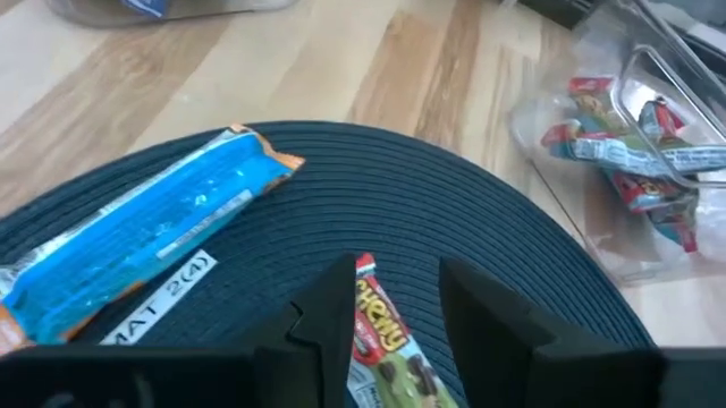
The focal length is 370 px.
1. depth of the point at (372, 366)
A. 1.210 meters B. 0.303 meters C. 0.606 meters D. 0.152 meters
D
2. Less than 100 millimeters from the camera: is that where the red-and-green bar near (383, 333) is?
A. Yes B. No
B
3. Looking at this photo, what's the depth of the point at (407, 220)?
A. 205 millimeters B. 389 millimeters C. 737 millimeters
A
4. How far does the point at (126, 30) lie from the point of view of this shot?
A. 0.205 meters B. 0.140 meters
A
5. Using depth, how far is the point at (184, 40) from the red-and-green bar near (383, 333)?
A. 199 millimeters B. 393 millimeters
A
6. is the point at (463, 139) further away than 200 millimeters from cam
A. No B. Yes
B
